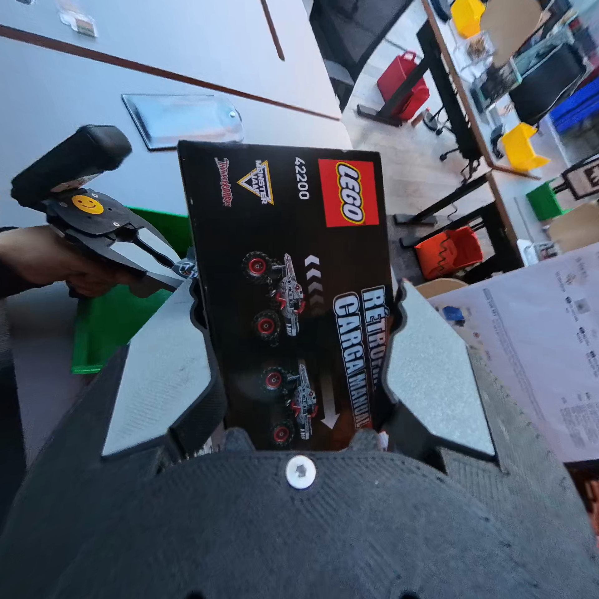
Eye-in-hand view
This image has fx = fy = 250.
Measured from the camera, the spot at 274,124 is 62.8 cm away.
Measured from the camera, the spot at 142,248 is 29.1 cm away.
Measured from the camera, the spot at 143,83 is 49.1 cm away.
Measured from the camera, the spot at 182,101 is 51.5 cm away.
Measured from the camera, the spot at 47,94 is 40.9 cm away.
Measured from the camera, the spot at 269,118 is 62.7 cm away.
